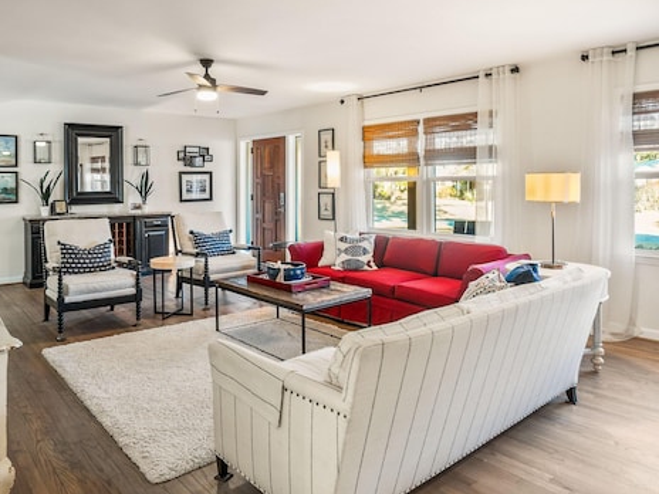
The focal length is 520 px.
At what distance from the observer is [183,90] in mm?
5725

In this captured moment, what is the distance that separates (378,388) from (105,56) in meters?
4.19

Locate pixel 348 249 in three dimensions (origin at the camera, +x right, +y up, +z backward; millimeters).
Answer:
(193, -22, -5459)

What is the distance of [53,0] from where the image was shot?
10.7 ft

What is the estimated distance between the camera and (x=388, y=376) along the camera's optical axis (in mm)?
1810

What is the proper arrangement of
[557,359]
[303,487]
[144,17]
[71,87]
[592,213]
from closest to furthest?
[303,487] < [557,359] < [144,17] < [592,213] < [71,87]

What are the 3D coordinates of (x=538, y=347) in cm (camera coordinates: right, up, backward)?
(104, -50, -268)

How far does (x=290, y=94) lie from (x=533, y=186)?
344 cm

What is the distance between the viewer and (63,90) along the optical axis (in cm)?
615

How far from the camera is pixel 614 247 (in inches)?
188

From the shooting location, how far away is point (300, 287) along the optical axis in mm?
4200

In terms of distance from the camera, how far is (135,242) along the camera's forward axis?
24.6 ft

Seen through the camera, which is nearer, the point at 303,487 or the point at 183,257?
the point at 303,487

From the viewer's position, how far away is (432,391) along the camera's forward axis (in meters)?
2.04

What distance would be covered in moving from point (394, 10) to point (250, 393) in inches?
110

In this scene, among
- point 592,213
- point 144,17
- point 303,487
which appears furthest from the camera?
point 592,213

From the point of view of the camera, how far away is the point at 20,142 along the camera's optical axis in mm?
6834

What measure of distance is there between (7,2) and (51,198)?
4384mm

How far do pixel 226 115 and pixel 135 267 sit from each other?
4387 millimetres

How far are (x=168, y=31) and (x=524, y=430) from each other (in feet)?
12.0

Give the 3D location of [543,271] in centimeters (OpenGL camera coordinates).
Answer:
(144, -17, -366)

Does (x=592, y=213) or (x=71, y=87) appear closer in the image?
(x=592, y=213)

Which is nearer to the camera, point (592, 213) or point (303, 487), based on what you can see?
point (303, 487)
